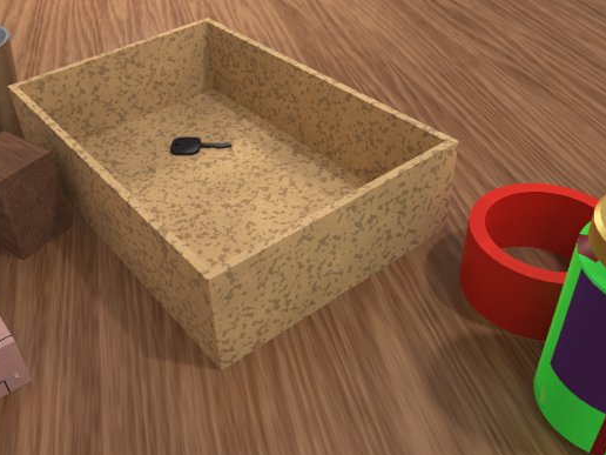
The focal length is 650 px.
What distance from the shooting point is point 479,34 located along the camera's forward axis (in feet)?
2.441

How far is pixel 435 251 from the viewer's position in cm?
46.9

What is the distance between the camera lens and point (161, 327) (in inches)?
16.41

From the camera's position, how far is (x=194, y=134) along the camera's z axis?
0.590 m

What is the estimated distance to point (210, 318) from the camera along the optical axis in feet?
1.196

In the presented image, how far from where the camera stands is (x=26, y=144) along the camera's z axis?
18.13 inches

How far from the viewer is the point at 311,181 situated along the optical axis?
53.1 centimetres

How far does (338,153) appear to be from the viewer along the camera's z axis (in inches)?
21.23

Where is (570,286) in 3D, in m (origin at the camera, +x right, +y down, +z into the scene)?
(0.124, 0.027, 0.317)

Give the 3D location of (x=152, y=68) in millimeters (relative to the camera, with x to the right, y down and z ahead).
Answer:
(-141, -148, 597)

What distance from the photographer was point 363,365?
394 mm

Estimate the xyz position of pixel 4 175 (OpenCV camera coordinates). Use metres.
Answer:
(-0.204, -0.035, 0.430)
